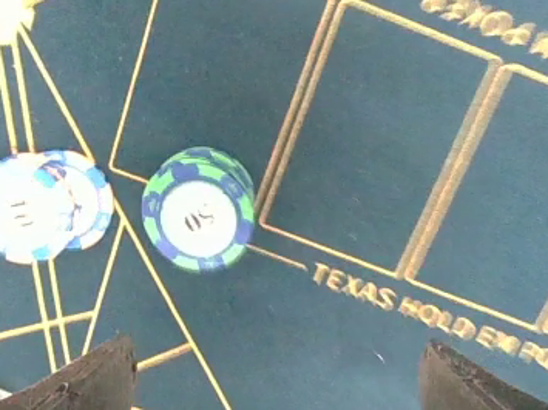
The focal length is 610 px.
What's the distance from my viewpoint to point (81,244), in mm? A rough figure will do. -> 244
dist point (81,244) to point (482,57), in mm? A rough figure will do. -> 168
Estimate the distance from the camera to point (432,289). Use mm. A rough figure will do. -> 243
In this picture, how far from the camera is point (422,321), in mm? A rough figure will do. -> 247
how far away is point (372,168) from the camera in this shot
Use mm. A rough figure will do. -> 234
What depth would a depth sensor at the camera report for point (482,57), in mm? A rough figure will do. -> 223
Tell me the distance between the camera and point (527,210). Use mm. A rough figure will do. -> 233
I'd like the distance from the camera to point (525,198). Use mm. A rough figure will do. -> 232
